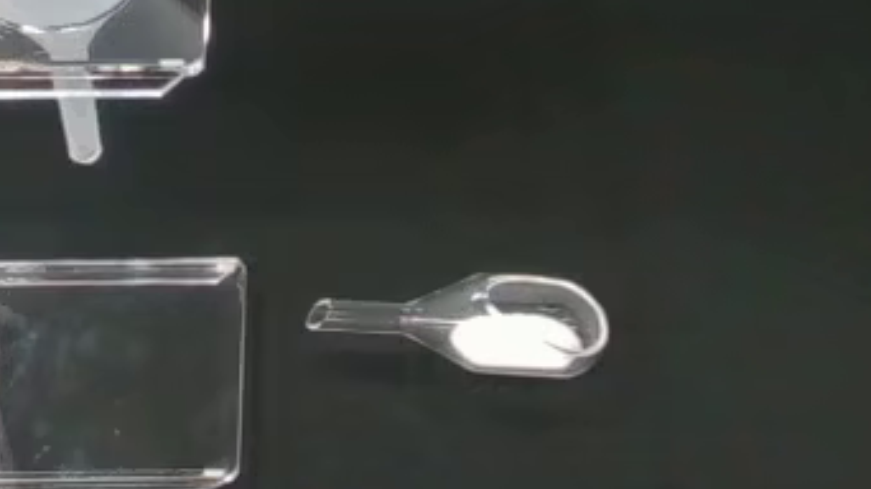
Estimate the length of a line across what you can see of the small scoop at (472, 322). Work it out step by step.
Real size ≈ 10.6 cm
Edge pixels: (309, 313), (607, 331)
Apparent size = √((607 − 309)² + (331 − 313)²) = 299 px
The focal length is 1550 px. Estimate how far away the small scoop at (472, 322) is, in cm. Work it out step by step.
Distance from the camera = focal length × real size / apparent size = 1550 × 10.6 / 299 = 54.9 cm
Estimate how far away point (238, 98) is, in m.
0.650
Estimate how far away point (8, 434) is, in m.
0.534
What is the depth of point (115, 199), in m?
0.611
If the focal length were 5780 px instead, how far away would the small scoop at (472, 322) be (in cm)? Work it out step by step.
Distance from the camera = focal length × real size / apparent size = 5780 × 10.6 / 299 = 204.9 cm
